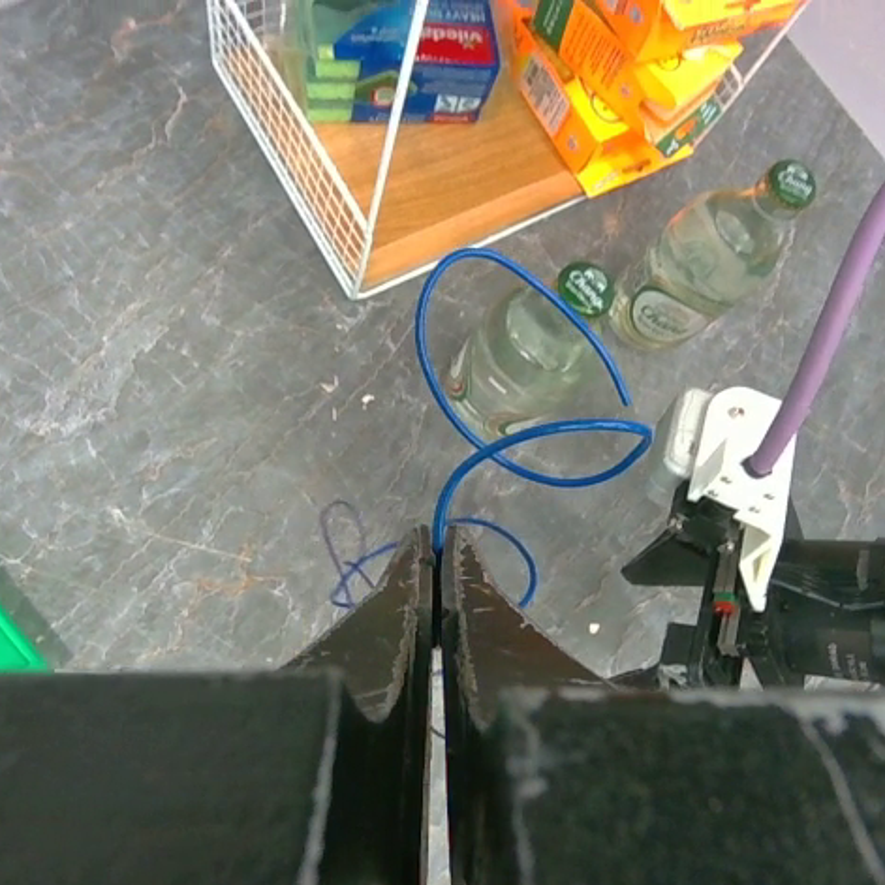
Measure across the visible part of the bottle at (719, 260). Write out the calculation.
Physical size ≈ 6.2 cm
Edge pixels: (683, 210), (745, 297)
Size in pixels = sqrt((745 - 683)^2 + (297 - 210)^2) = 107 px
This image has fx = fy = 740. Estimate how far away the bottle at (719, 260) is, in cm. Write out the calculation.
Depth = focal length * physical size / size in pixels = 740 * 6.2 / 107 = 42.9 cm
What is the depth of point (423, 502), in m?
0.460
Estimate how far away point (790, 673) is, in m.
0.292
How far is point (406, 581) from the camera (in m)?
0.114
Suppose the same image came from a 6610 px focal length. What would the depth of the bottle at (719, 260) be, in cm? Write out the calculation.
Depth = focal length * physical size / size in pixels = 6610 * 6.2 / 107 = 383.0 cm
